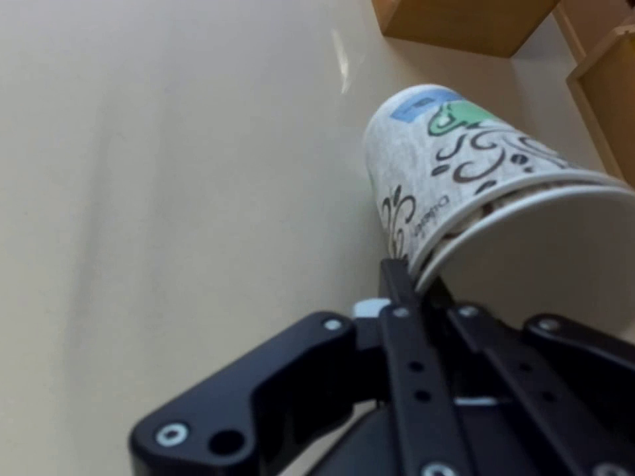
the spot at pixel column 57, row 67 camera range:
0.234 m
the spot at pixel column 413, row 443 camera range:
0.074 m
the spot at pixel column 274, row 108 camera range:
0.268 m
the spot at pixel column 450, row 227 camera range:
0.144 m
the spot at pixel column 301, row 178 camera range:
0.252 m
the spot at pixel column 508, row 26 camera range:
0.342 m
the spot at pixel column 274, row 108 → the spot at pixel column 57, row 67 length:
0.108 m
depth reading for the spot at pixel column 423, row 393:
0.089 m
